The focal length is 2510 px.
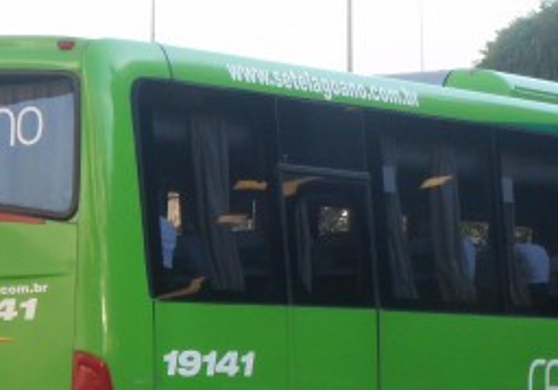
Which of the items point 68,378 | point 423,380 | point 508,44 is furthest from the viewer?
point 508,44

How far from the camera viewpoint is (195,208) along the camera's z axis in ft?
42.1

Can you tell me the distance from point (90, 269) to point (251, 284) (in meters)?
1.18

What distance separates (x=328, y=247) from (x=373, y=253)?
457 millimetres

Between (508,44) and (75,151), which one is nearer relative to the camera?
(75,151)

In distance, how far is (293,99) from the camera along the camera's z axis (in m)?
13.6

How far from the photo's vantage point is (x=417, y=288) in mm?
14494

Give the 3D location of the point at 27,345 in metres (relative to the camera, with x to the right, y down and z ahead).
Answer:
(-1.23, 0.74, 12.35)

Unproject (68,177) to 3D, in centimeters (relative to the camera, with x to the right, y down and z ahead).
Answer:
(-103, -8, 1237)

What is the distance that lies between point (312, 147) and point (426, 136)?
121 centimetres

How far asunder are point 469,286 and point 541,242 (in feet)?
2.80

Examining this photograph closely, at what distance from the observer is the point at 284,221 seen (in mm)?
13476

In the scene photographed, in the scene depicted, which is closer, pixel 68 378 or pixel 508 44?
pixel 68 378

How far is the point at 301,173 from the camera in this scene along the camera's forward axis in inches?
537

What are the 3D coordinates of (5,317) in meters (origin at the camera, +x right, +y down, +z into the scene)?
(-1.34, 0.60, 12.42)

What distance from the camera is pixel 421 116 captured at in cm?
1473

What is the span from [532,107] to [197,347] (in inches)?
158

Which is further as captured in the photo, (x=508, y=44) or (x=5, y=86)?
(x=508, y=44)

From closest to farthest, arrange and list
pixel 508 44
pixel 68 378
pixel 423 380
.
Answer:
pixel 68 378 < pixel 423 380 < pixel 508 44

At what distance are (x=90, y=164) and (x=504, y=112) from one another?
3.95 m

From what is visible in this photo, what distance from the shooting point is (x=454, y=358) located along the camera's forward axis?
578 inches

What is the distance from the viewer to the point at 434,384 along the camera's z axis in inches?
571

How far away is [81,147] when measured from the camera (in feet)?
40.5
